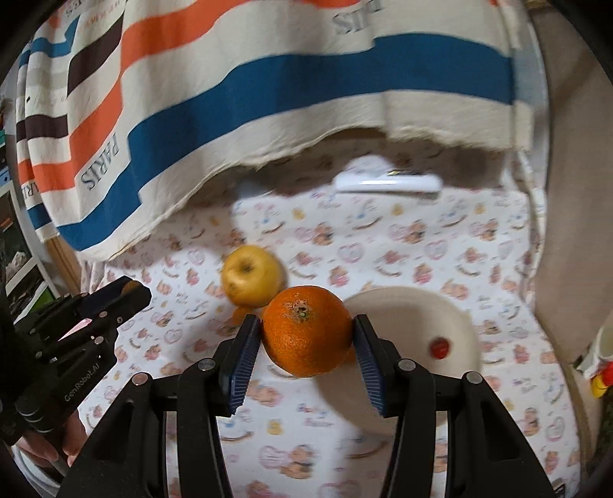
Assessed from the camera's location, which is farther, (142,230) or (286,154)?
(142,230)

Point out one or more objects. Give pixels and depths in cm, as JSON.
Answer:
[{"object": "large orange", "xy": [307, 330], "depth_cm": 10.3}, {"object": "small red fruit", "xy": [440, 348], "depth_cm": 21.6}]

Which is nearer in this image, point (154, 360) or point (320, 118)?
point (320, 118)

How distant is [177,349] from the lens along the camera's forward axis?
28.9 centimetres

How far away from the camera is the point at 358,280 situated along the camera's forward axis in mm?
353

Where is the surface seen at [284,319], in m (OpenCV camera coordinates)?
(-0.010, 0.029, 0.107)

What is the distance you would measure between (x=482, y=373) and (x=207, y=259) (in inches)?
17.82

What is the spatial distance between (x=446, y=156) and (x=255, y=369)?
1.445 feet

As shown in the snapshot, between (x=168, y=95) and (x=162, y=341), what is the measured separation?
0.342 m

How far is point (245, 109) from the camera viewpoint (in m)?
0.198

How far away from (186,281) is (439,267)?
1.447 feet

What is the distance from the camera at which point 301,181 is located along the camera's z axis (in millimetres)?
355

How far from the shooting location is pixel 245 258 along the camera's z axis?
317 mm

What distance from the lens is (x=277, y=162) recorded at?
385mm

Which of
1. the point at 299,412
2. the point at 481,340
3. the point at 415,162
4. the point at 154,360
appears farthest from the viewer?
the point at 415,162

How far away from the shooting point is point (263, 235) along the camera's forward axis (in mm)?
346

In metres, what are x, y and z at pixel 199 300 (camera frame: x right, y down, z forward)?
(-0.187, 0.074, 0.378)

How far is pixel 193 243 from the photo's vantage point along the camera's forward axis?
37.1 cm
